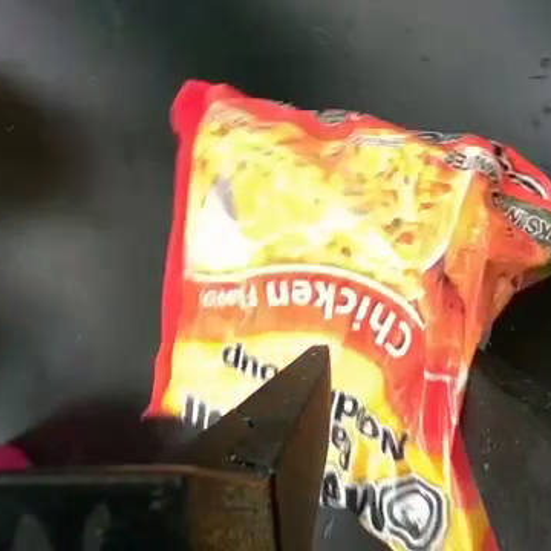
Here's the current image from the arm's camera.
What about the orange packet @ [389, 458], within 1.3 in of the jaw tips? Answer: yes
